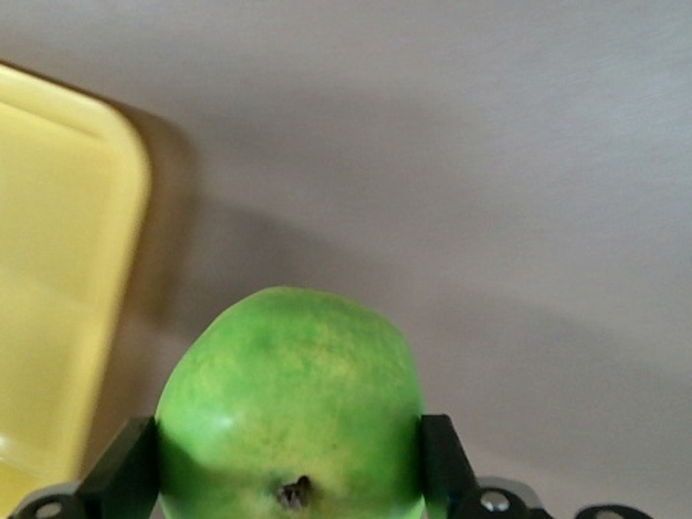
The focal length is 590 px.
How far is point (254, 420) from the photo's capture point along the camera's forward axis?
14.1cm

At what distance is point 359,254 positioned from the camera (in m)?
0.294

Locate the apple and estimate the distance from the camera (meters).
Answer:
(291, 435), 0.143 meters

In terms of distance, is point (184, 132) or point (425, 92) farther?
point (184, 132)

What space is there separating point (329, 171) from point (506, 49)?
98mm

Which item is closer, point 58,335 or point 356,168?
point 356,168

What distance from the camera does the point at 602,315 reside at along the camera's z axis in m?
0.283

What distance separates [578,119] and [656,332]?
0.348 ft

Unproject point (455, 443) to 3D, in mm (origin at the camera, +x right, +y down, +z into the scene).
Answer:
(25, 43, 141)

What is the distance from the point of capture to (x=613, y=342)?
0.285m

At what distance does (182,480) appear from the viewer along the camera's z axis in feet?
0.475

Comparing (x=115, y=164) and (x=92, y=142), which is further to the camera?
(x=92, y=142)

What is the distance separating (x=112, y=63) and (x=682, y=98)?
0.874 feet

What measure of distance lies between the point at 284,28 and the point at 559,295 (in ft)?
0.594

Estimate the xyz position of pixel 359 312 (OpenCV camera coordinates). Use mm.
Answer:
(4, 15, 179)

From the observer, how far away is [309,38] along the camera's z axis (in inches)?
10.65

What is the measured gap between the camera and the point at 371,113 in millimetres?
275

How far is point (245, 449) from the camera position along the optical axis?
0.140m
